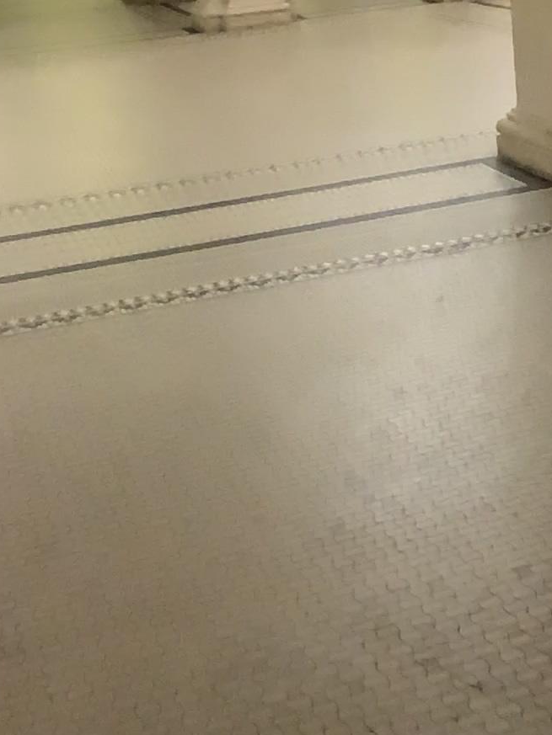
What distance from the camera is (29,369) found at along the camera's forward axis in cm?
458

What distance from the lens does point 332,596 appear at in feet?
9.92

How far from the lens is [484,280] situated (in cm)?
485

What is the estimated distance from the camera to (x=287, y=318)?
4.71 metres

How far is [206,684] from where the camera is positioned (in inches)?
109

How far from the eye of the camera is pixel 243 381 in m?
4.24

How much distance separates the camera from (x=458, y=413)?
3812 mm

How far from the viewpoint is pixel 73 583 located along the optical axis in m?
3.22
